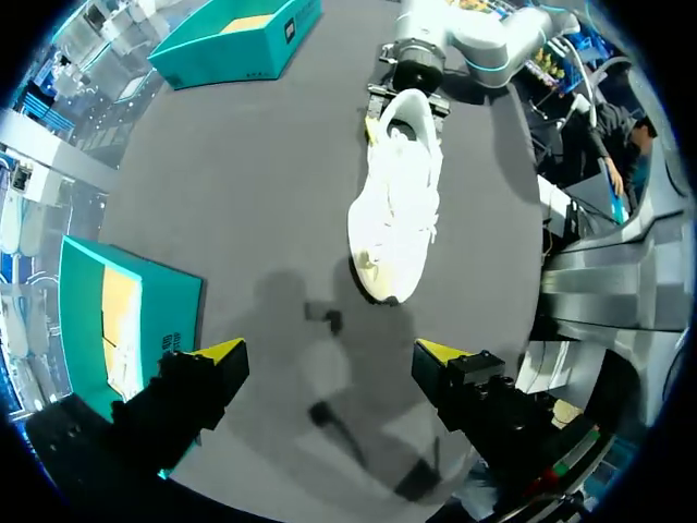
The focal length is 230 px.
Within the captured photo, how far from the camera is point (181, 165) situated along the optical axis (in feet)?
1.09

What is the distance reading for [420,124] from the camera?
27.5 cm

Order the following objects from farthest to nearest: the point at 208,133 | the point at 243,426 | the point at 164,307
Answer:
the point at 208,133 > the point at 243,426 > the point at 164,307

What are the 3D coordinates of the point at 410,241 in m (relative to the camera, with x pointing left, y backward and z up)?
(-0.081, -0.260, 0.023)

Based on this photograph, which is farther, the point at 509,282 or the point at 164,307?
the point at 509,282

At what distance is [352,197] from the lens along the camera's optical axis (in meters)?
0.34

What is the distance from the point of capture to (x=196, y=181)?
33.1 cm

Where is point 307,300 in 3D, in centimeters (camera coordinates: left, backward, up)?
(4.7, -32.6, -5.6)

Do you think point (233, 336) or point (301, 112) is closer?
point (233, 336)

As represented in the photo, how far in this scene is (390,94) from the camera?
28.6cm

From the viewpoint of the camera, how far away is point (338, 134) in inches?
13.60

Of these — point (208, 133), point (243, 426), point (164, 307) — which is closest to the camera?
point (164, 307)

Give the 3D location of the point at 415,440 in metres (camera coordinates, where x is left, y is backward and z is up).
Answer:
(-0.138, -0.312, -0.331)

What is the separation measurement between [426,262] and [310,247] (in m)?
0.17

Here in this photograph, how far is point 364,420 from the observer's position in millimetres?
315

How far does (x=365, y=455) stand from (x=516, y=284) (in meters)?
0.42

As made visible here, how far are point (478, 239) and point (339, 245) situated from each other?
9.35 inches

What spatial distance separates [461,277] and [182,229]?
47.1 centimetres

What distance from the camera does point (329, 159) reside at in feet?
1.12

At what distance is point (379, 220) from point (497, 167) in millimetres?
313

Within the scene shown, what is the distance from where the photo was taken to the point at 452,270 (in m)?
0.34

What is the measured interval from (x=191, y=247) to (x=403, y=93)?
39.4 centimetres
